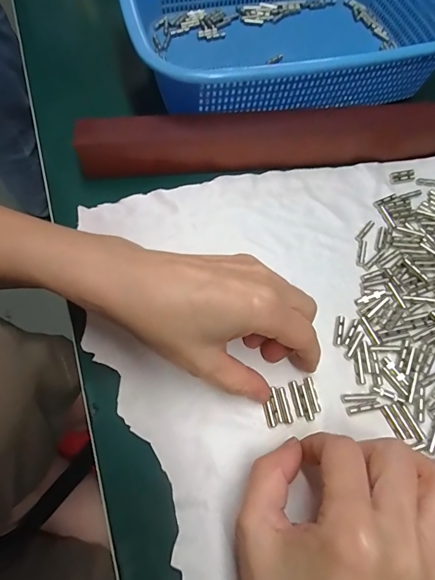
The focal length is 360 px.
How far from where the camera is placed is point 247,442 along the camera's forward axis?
221mm

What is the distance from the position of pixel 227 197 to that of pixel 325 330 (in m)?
0.122

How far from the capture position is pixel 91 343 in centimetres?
23.9

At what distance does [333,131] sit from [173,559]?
304mm

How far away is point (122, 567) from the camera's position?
0.654ft

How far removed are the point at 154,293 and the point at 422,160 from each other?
10.48 inches

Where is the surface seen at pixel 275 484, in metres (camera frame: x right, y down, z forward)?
(0.028, 0.094, 0.189)

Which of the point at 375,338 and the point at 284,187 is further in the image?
the point at 284,187

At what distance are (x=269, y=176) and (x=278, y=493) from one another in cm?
21.9

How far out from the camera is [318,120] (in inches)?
10.97

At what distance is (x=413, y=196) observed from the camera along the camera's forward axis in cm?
28.8

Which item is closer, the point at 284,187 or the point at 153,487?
the point at 153,487

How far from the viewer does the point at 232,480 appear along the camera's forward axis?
0.699 ft

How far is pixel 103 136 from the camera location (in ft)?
0.821

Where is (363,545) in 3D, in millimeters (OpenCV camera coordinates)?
(54, 93, 145)

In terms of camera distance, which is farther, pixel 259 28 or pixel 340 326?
pixel 259 28

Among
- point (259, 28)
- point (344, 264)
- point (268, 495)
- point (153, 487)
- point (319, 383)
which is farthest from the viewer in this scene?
point (259, 28)

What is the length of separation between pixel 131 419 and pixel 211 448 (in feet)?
0.162

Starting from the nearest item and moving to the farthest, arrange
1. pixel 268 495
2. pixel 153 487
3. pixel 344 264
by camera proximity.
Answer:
pixel 268 495 → pixel 153 487 → pixel 344 264

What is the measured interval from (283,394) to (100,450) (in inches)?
4.36

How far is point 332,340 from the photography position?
0.801ft

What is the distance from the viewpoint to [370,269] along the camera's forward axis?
0.262m

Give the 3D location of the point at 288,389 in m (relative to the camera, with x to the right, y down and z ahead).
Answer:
(0.044, 0.060, 0.231)
